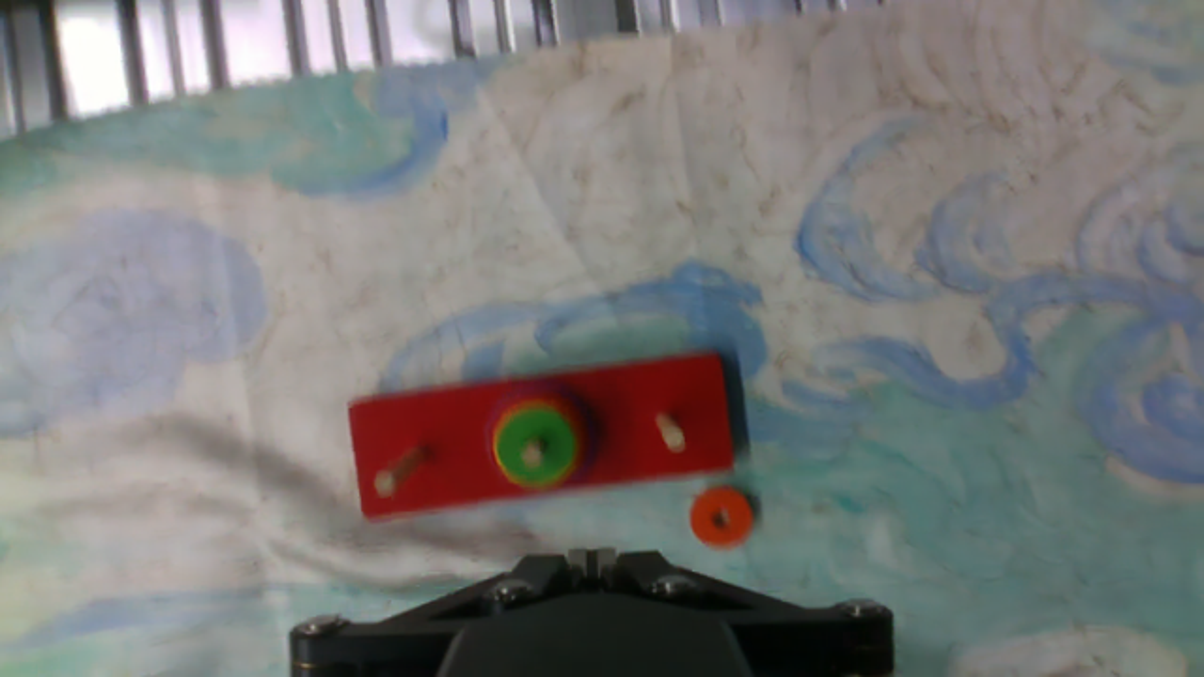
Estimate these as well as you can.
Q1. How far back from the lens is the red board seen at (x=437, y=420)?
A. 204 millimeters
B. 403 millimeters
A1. B. 403 millimeters

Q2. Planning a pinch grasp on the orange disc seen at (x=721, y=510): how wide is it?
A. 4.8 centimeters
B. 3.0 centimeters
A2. B. 3.0 centimeters

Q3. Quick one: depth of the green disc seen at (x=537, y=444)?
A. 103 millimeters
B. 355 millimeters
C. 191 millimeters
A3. B. 355 millimeters

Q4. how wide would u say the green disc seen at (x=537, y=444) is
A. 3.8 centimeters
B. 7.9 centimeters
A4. A. 3.8 centimeters

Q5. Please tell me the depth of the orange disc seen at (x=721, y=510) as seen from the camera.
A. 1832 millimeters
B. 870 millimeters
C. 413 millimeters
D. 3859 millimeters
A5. C. 413 millimeters

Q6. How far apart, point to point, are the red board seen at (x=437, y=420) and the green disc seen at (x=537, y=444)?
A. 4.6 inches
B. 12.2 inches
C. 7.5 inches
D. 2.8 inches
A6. D. 2.8 inches

